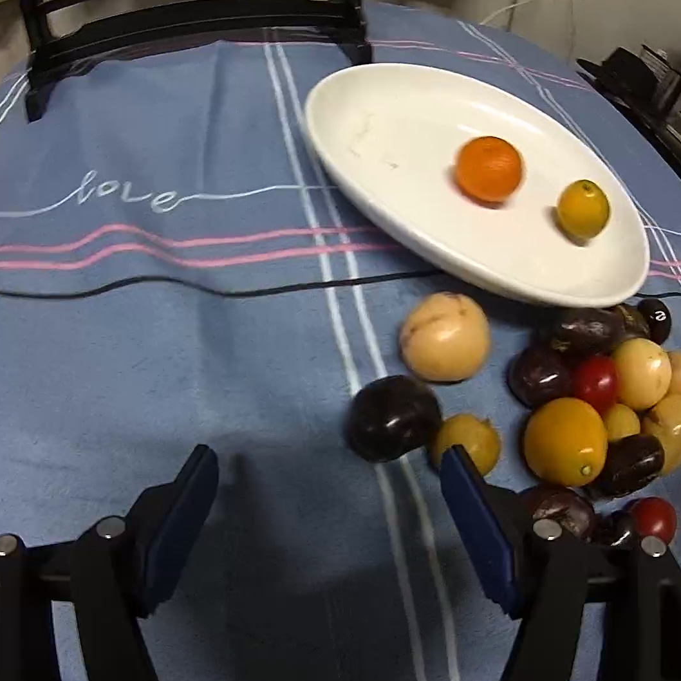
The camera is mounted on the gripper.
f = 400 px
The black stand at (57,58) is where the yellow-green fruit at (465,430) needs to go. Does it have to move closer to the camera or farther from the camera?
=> Farther
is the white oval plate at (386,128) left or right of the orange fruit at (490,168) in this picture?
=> Left
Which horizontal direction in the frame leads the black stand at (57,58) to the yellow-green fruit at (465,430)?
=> Right
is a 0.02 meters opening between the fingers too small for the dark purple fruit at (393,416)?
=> Yes
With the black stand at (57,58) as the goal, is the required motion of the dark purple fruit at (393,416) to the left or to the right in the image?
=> Left
